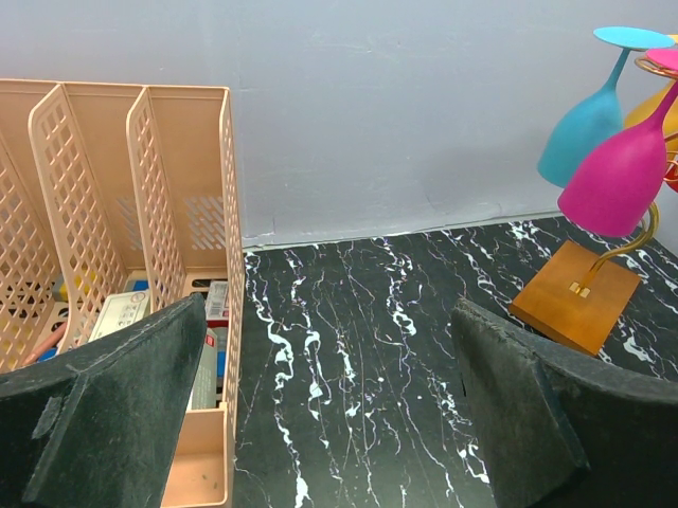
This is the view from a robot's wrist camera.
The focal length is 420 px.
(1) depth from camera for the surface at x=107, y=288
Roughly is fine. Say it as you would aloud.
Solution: fifty-one centimetres
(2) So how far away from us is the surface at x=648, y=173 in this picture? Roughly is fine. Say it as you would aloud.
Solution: forty-one centimetres
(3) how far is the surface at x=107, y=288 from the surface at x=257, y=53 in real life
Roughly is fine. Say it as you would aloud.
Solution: thirty-four centimetres
